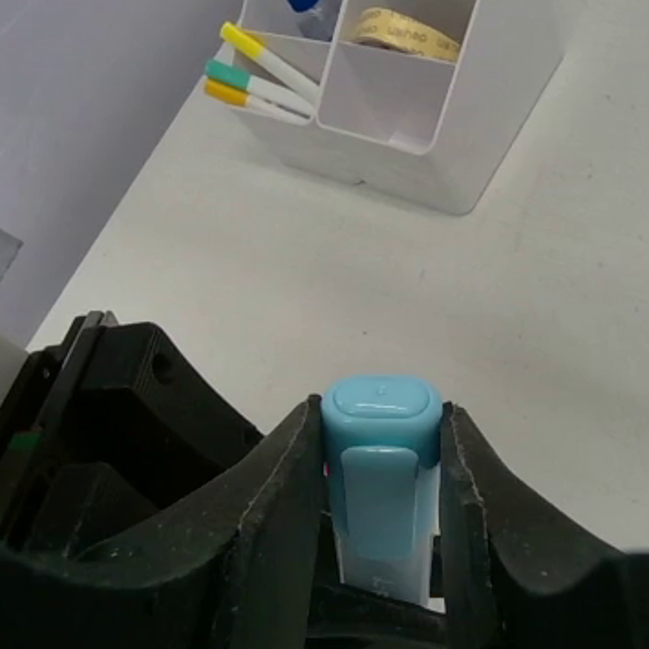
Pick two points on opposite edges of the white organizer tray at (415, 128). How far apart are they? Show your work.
True size ~ 20.1 cm
Opposite edges: (259, 36), (557, 60)
Apparent size = sqrt((557 - 259)**2 + (60 - 36)**2) = 299 px
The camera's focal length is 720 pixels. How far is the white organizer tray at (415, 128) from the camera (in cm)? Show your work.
Depth = focal length * true size / apparent size = 720 * 20.1 / 299 = 48.4 cm
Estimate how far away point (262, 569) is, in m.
0.087
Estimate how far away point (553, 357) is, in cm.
40.3
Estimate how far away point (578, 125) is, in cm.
45.8
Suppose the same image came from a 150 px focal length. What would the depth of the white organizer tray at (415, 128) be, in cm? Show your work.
Depth = focal length * true size / apparent size = 150 * 20.1 / 299 = 10.1 cm
